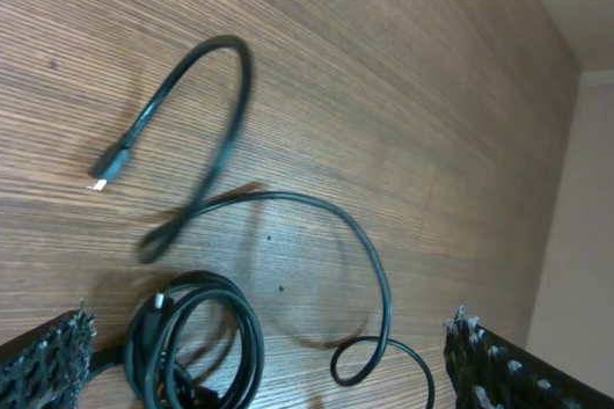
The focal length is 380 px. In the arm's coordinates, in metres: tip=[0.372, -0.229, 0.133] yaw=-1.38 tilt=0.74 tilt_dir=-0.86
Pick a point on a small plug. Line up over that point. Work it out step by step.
Small plug: pixel (109, 165)
Spot straight below the gripper: (107, 237)
Gap right in the picture ~ 0.001 m
Gap up in the picture ~ 0.041 m
Picture right, in the arm's axes = (cos(yaw), sin(yaw)) = (cos(-1.38), sin(-1.38)) = (0.190, -0.982)
Picture up, in the arm's axes = (-sin(yaw), cos(yaw)) = (0.982, 0.190)
Move = gap right * picture right + gap up * picture up = 0.001 * (0.190, -0.982) + 0.041 * (0.982, 0.190) = (0.040, 0.007) m
New position = tip + move = (0.372, -0.229) + (0.040, 0.007) = (0.412, -0.222) m
Length of the move = sqrt(0.040**2 + 0.007**2) = 0.041 m
Lined up before moving (within 0.02 m)? 0.041 >= 0.02, so no
